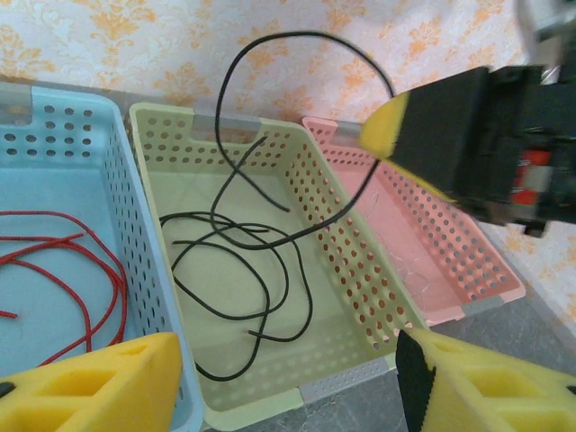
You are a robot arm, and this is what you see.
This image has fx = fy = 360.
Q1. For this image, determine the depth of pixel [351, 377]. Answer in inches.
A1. About 9.6 inches.

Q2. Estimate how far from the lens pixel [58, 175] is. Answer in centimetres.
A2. About 34.2 centimetres.

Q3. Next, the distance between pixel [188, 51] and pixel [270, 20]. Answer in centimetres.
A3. Close to 8.6 centimetres.

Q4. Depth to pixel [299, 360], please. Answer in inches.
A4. Looks like 12.8 inches.

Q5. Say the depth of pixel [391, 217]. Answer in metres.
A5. 0.548 metres or so.

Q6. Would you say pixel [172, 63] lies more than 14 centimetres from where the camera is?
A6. Yes.

